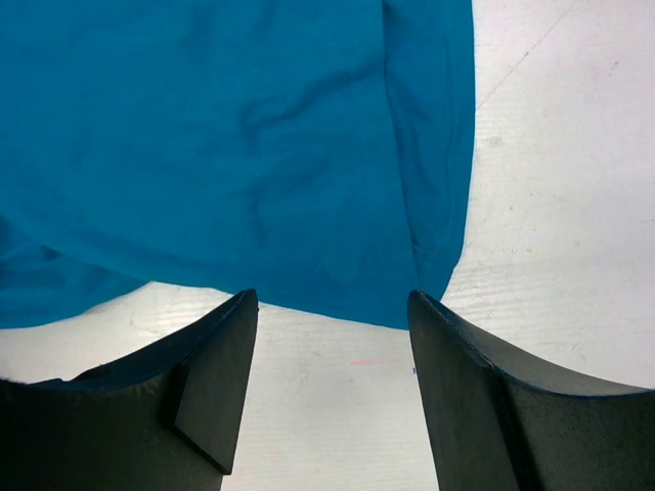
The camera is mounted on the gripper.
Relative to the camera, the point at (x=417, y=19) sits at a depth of 22.0 centimeters.
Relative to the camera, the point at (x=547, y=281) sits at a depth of 23.8 centimeters.
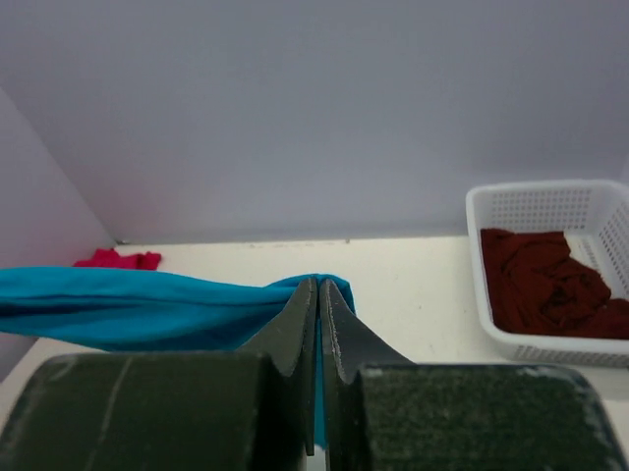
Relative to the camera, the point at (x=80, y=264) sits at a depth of 98.2 centimeters.
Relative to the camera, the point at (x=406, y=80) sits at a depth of 64.0 centimeters.
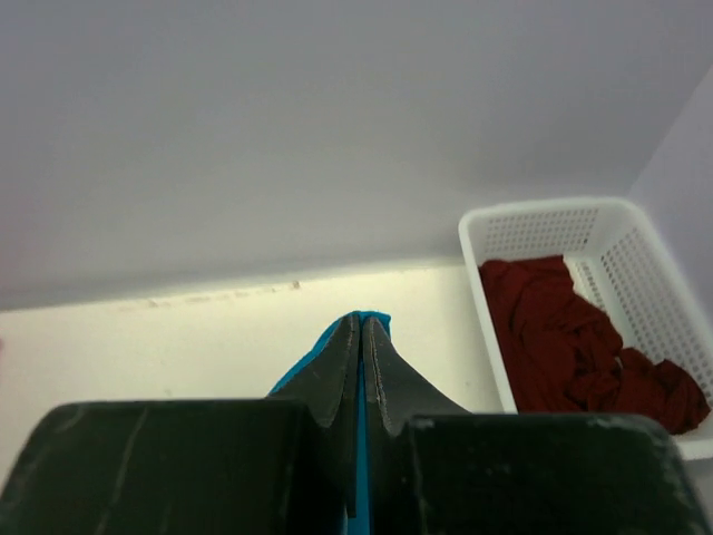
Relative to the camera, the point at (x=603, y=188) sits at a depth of 62.3 centimeters.
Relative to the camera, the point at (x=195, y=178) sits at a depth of 54.1 centimeters.
